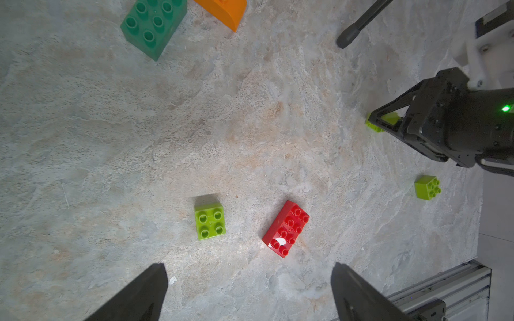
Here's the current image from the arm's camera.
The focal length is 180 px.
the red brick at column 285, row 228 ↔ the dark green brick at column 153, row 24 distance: 9.7 inches
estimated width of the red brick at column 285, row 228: 1.4 inches
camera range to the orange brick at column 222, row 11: 7.5 inches
